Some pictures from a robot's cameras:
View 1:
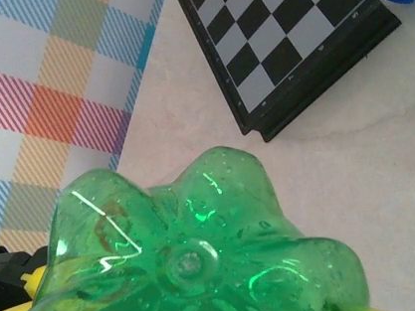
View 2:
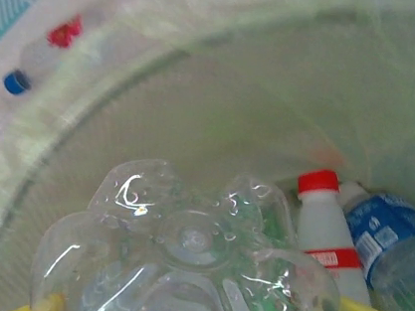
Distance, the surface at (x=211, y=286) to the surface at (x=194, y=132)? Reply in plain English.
Between the surface at (x=211, y=286) and the surface at (x=194, y=132), the distance is 12.1 cm.
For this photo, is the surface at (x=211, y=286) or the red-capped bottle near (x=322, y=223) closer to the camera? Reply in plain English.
In the comparison between the surface at (x=211, y=286) and the red-capped bottle near (x=322, y=223), the closer to the camera is the surface at (x=211, y=286).
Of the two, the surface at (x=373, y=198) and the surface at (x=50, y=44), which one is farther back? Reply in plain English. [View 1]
Seen from the camera, of the surface at (x=373, y=198) and the surface at (x=50, y=44) the further one is the surface at (x=50, y=44).
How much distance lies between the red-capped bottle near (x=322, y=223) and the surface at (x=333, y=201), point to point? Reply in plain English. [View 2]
A straight line from the red-capped bottle near (x=322, y=223) to the surface at (x=333, y=201) would be 2.0 cm long.
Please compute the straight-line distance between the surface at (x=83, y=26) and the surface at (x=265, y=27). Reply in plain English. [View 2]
A straight line from the surface at (x=83, y=26) to the surface at (x=265, y=27) would be 38.6 cm long.
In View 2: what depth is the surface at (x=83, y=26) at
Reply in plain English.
In camera coordinates, the surface at (x=83, y=26) has a depth of 45.3 cm.
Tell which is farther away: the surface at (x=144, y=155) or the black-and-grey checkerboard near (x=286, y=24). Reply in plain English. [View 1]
Comparing the black-and-grey checkerboard near (x=286, y=24) and the surface at (x=144, y=155), the more distant object is the surface at (x=144, y=155).
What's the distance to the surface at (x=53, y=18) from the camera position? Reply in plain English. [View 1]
From the lens, the surface at (x=53, y=18) is about 65.0 cm away.
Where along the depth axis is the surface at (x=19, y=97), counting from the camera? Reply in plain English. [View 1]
Along the camera's viewing axis, the surface at (x=19, y=97) is 63.7 cm out.
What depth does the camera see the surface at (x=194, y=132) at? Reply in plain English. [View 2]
The surface at (x=194, y=132) is at a depth of 18.6 cm.
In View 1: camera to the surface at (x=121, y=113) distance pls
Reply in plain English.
The photo places the surface at (x=121, y=113) at a depth of 76.6 cm.
